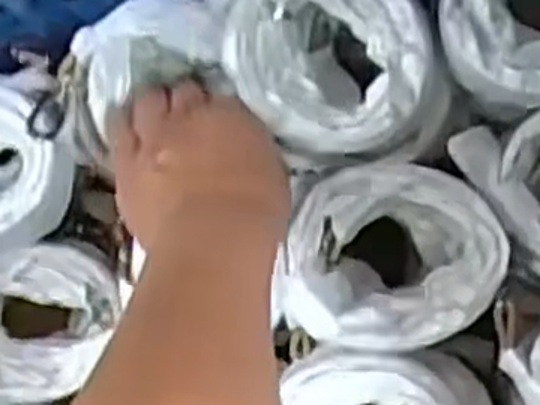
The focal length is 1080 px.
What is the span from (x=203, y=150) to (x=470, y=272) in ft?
0.444

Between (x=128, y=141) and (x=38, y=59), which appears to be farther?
(x=38, y=59)

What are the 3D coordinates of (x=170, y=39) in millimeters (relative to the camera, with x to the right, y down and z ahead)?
(-51, -84, 563)

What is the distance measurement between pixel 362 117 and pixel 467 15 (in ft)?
0.219

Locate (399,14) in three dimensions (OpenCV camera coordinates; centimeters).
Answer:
(5.9, -8.6, 48.6)

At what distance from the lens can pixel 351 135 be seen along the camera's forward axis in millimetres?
494

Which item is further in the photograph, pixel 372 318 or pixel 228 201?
pixel 372 318

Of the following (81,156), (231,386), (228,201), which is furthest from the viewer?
(81,156)

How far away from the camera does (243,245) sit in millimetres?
394

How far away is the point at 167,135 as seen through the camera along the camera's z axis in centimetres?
50.5

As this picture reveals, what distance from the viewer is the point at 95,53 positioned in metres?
0.560

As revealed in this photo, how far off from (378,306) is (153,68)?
0.199 meters

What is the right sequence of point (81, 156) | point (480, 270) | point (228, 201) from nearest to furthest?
point (228, 201) → point (480, 270) → point (81, 156)

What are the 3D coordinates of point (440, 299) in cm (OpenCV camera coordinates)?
(7.9, 4.5, 49.7)

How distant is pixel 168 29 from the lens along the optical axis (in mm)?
561

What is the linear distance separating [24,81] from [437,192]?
24.9cm

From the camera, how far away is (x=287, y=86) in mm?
518

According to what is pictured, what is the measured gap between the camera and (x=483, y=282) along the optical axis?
1.618 feet

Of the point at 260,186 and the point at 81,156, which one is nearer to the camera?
the point at 260,186

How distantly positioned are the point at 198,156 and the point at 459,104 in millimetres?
140

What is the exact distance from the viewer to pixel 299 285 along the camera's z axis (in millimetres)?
508

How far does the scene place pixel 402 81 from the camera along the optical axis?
482 millimetres

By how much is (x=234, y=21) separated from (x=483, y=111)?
13.5cm
